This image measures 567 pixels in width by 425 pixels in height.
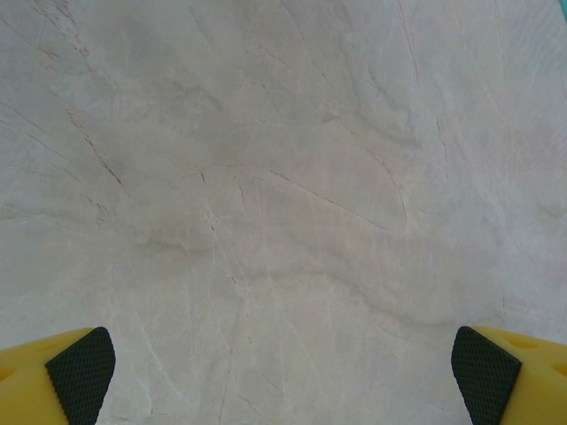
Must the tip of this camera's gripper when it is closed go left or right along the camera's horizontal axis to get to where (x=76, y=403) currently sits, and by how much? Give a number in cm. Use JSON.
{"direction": "left", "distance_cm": 4.7}

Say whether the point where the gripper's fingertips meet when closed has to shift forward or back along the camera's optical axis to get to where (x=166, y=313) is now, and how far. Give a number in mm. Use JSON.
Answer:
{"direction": "forward", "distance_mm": 88}

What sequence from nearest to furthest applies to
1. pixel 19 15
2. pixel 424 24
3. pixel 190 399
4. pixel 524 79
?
pixel 19 15 → pixel 190 399 → pixel 424 24 → pixel 524 79

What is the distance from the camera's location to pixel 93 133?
15.9cm

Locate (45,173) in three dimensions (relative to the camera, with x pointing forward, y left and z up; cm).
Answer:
(15.1, 10.2, 1.7)

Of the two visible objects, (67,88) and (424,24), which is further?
(424,24)

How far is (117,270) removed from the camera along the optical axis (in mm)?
168

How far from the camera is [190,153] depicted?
18.0 cm

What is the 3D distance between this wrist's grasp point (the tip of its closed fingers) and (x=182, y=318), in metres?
0.108

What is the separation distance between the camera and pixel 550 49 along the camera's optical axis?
33.3 centimetres

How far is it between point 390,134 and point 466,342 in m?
0.183

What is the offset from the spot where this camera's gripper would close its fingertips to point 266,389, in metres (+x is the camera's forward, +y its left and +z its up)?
(0.121, 0.008, -0.073)

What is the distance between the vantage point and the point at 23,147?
0.147m

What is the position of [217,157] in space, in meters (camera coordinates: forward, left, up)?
(0.187, 0.033, 0.030)

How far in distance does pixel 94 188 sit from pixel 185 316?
0.263ft

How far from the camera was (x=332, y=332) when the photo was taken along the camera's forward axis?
0.769ft

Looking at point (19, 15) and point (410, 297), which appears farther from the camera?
point (410, 297)

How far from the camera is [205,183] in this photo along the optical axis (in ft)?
0.609

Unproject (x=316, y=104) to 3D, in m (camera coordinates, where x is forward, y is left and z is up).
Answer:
(0.214, -0.024, 0.067)

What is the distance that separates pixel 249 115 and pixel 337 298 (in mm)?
132

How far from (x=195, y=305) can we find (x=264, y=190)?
0.075 m

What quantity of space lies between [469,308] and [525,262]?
0.306 feet

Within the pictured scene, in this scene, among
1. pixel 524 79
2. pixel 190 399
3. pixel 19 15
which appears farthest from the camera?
pixel 524 79

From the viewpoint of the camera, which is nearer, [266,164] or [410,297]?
[266,164]

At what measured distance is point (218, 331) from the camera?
19.6cm

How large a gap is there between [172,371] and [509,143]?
333 mm

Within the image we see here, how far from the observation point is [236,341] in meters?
0.202
